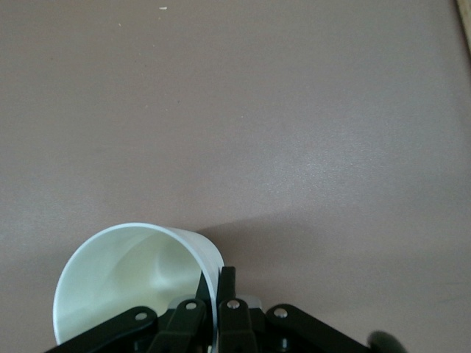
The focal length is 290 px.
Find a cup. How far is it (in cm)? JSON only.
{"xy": [133, 265], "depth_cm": 18.5}
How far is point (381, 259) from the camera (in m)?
0.206
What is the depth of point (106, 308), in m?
0.163
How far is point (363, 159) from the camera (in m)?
0.214
